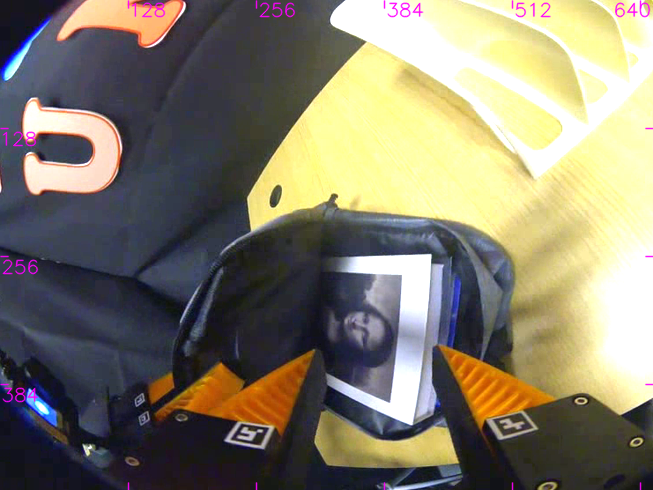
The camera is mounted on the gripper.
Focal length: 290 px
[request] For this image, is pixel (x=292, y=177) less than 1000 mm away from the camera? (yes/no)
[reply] yes
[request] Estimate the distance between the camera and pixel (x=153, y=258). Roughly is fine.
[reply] about 836 mm
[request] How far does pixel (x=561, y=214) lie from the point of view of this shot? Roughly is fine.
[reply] about 184 mm
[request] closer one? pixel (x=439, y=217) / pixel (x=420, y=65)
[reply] pixel (x=420, y=65)
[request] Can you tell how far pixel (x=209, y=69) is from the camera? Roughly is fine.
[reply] about 409 mm
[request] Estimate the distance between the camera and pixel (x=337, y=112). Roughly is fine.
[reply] about 484 mm
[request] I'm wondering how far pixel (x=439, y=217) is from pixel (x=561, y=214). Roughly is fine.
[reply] about 136 mm
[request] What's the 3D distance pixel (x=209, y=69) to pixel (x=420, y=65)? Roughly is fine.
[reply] about 460 mm
